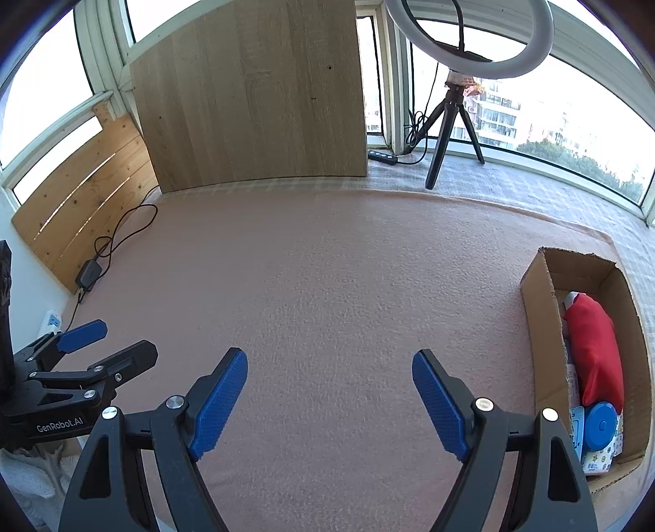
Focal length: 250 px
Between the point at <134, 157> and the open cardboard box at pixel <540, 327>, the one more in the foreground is the open cardboard box at pixel <540, 327>.
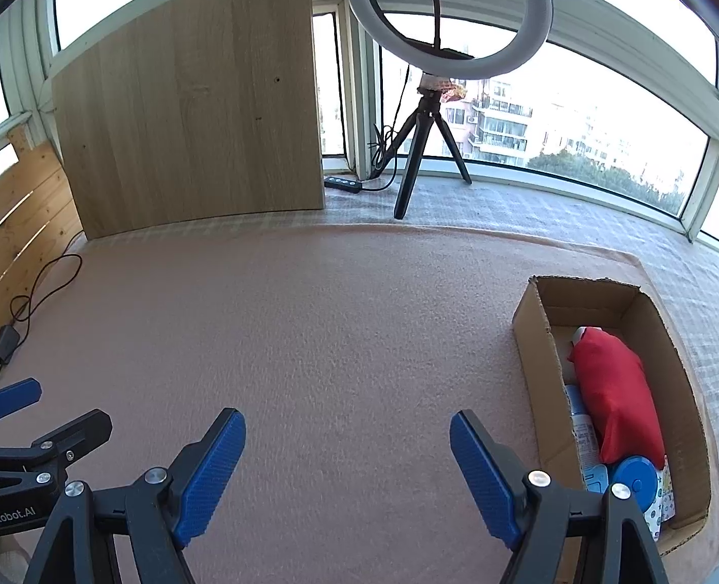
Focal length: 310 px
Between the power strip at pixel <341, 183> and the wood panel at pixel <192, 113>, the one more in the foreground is the wood panel.
